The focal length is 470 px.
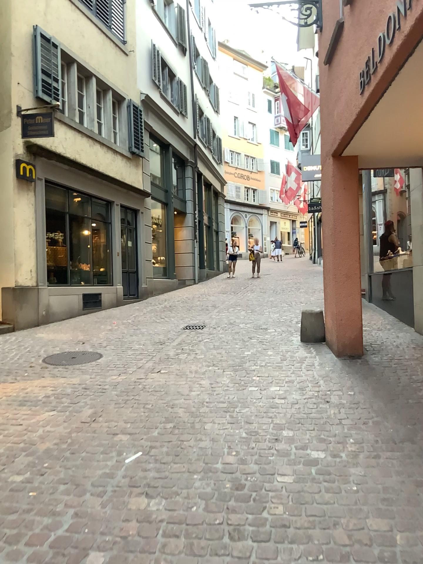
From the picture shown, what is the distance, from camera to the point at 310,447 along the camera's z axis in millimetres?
2957

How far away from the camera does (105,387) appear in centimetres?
453

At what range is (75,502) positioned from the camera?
2463 mm

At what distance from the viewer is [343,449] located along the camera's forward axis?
9.51 feet

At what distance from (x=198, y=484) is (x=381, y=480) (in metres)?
0.98

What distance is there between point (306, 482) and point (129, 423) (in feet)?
5.01

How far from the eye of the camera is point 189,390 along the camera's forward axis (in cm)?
431

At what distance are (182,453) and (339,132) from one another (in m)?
3.25

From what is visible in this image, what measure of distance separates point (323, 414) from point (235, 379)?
1.23m

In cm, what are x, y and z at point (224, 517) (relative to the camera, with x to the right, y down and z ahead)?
(7, 116, 225)

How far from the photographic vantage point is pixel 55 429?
352cm

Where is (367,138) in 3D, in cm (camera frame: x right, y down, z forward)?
(151, -132, 451)

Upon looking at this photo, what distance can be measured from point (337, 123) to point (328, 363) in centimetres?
242

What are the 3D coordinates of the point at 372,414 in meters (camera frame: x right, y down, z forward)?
(1.19, 1.02, 3.44)

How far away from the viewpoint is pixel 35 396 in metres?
4.38

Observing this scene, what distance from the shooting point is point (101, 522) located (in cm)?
227

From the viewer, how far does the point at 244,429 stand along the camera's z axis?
3293 mm
